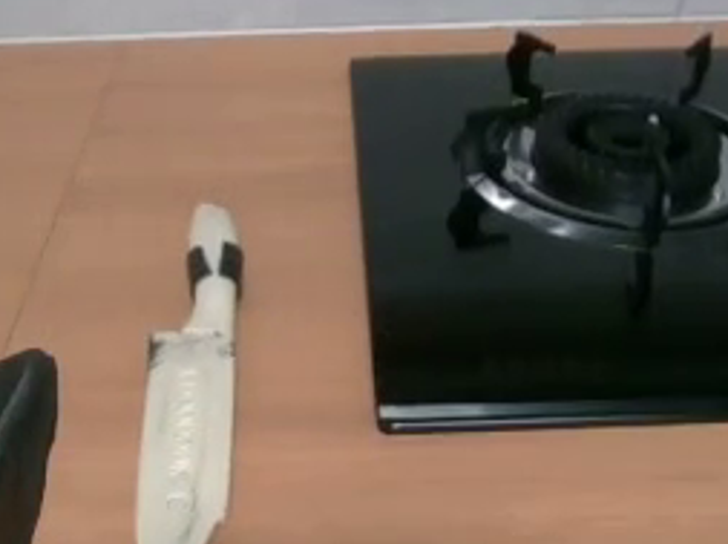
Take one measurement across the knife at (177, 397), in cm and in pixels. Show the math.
True size ≈ 3.9 cm
Edges: (148, 395), (231, 402)
Size in pixels = sqrt((231 - 148)^2 + (402 - 395)^2) = 83 px
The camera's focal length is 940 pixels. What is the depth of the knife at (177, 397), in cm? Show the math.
Distance from the camera = focal length * true size / size in pixels = 940 * 3.9 / 83 = 44.2 cm
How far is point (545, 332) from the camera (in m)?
0.480
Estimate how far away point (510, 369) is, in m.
0.460
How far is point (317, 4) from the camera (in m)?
0.775
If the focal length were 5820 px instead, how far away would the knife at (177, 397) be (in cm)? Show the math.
Distance from the camera = focal length * true size / size in pixels = 5820 * 3.9 / 83 = 273.5 cm
